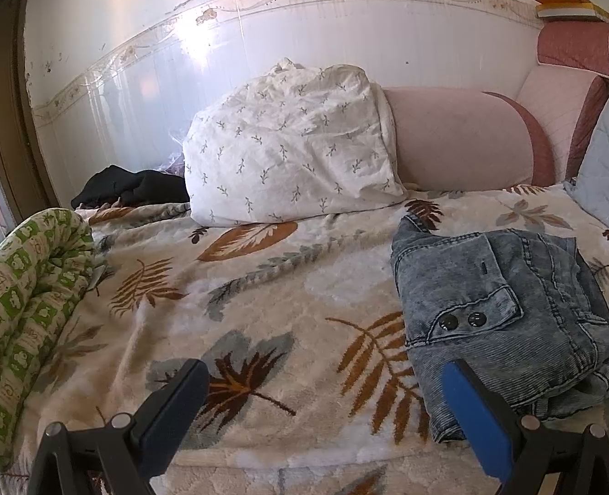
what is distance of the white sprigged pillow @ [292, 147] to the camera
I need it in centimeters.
42.6 centimeters
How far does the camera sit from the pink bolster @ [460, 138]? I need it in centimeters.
47.7 centimeters
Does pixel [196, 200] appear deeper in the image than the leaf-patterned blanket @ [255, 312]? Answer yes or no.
Yes
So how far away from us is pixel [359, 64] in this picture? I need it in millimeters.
661 millimeters
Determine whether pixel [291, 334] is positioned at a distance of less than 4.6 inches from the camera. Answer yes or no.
No
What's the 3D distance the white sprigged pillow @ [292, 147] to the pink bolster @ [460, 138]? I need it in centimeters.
34.1 centimeters
